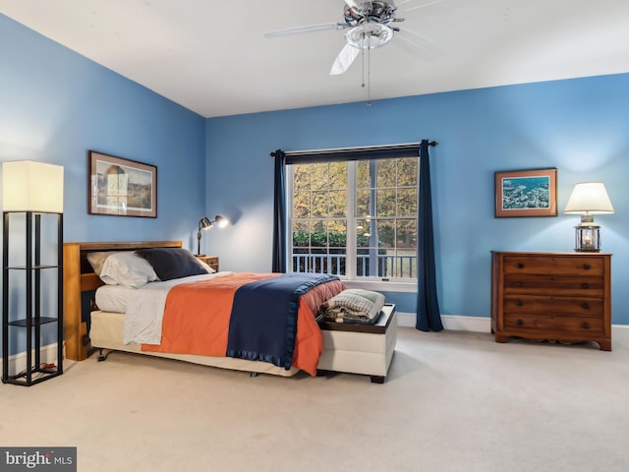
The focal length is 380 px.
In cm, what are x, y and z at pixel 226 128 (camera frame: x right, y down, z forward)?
(-123, -150, 532)

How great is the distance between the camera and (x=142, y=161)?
426cm

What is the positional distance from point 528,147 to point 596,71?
3.04 ft

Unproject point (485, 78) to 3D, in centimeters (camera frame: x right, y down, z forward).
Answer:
(181, -167, 405)

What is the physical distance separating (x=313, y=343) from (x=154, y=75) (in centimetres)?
317

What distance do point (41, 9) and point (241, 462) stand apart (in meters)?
3.33

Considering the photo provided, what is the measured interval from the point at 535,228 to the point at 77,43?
4.83 metres

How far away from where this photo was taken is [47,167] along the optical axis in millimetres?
2801

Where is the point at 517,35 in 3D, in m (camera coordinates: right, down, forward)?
(1.68, -1.66, 3.16)

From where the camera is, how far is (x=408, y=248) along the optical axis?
15.5 feet

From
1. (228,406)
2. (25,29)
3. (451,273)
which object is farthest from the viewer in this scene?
(451,273)

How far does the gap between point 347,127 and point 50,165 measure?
3201 mm

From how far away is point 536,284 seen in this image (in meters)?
3.76

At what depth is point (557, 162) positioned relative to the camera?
412 cm

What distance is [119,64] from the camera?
369 centimetres

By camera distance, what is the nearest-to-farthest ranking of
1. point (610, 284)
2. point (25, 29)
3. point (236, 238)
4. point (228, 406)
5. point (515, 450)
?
point (515, 450), point (228, 406), point (25, 29), point (610, 284), point (236, 238)

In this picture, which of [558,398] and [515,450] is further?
[558,398]

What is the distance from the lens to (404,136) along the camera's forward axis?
4.60 metres

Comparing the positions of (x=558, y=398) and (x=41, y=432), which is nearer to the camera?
(x=41, y=432)

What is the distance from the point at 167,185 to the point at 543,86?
14.5 ft

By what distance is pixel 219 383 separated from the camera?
281cm

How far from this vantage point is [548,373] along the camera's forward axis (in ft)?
9.86

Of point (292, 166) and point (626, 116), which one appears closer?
point (626, 116)
